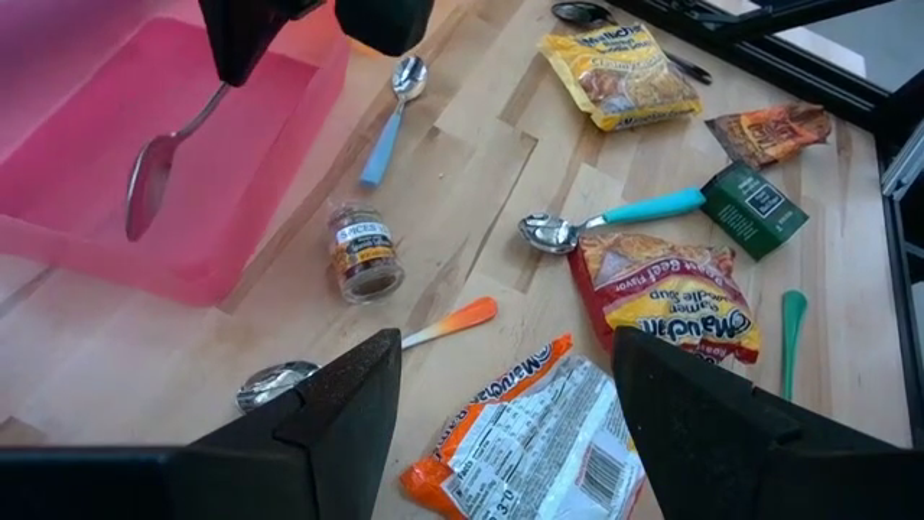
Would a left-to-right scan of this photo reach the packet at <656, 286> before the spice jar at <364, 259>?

no

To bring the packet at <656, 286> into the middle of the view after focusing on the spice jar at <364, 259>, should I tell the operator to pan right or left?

right

